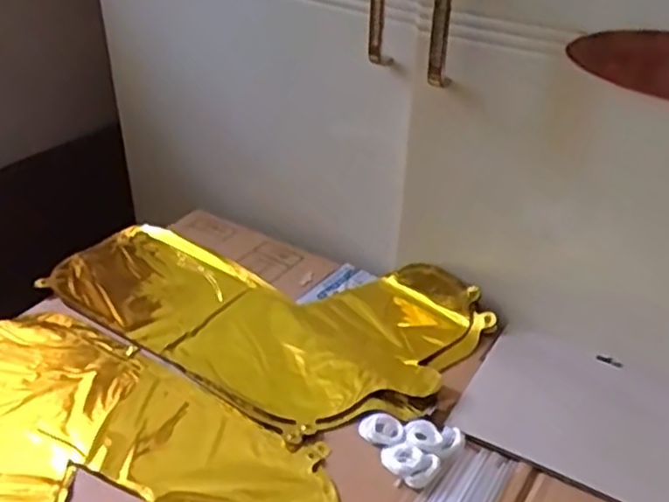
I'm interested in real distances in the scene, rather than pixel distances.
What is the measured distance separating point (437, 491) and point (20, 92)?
0.94 meters

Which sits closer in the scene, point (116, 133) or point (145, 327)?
point (145, 327)

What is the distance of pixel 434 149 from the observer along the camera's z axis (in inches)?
26.48

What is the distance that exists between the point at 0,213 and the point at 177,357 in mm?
519

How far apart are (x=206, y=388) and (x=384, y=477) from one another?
17.1 cm

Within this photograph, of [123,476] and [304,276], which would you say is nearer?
[123,476]

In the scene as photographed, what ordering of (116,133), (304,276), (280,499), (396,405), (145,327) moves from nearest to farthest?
(280,499), (396,405), (145,327), (304,276), (116,133)

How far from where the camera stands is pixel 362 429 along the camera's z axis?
1.856 feet

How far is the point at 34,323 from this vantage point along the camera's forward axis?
2.237 ft

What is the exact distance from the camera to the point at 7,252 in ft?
3.36

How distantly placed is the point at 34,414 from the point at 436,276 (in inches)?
15.25

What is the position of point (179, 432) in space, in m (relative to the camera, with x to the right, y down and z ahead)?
(-0.123, 0.144, 0.558)

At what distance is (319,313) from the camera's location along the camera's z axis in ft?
2.27

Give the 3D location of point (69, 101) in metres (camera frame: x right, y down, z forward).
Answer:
(-0.451, -0.254, 1.199)

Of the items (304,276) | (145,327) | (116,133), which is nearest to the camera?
(145,327)

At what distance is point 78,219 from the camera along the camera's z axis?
3.448 feet

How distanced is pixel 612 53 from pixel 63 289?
54.8 centimetres

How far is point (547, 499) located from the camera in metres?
0.52

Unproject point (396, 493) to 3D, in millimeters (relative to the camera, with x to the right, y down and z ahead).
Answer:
(46, 179, 520)

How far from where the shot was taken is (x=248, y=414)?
0.58 meters

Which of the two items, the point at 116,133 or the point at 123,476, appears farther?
the point at 116,133

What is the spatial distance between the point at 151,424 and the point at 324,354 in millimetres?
160

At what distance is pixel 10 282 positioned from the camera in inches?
41.15
